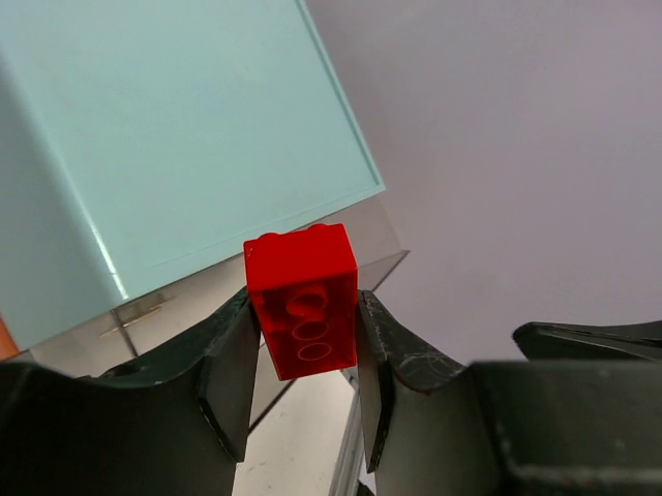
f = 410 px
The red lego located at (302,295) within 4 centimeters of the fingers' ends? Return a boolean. True
